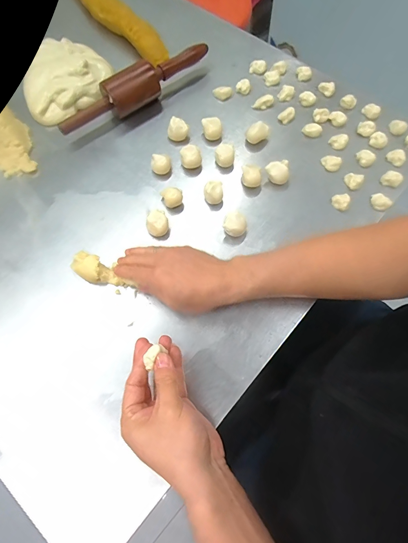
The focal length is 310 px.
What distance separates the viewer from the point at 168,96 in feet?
2.00

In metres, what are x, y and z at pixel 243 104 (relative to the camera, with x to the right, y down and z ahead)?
(0.072, -0.308, 0.578)

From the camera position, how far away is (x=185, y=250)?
401 millimetres

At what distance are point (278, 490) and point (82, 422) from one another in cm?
26.4

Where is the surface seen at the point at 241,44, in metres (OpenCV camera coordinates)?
(0.075, -0.460, 0.634)

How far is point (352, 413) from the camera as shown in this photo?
0.26 meters

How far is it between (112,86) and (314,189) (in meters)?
0.37

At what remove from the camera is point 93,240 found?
0.48 metres

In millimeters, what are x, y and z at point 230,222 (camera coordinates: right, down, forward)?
(38, -71, 459)

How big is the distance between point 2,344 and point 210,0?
137.9 centimetres

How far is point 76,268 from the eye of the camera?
0.45 metres

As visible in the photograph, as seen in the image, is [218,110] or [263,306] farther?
[218,110]

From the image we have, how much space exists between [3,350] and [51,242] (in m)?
0.17

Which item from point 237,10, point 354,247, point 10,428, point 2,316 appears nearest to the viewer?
point 354,247

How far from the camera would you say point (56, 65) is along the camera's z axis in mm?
558

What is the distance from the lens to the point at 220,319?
1.424ft

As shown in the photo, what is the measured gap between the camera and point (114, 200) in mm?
507

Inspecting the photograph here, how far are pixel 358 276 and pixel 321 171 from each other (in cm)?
24.7

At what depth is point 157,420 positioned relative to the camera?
0.995 feet

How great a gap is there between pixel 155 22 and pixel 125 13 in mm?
119

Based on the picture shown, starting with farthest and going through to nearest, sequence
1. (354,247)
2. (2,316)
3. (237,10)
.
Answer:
(237,10)
(2,316)
(354,247)

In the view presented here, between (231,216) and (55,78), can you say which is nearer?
(231,216)
